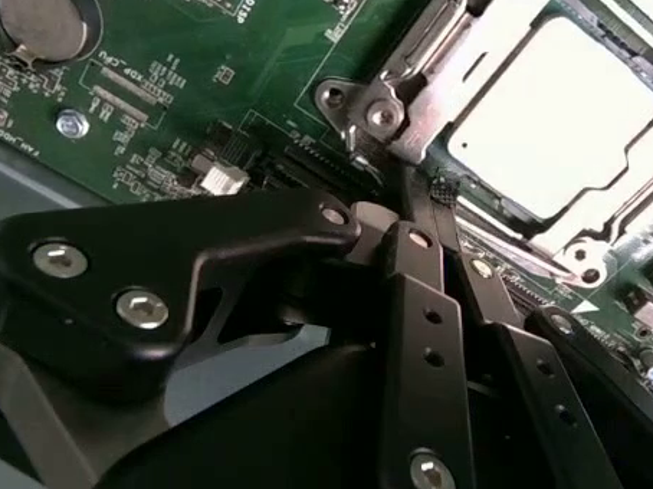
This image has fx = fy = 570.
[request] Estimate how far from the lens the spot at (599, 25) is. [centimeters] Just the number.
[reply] 12.7
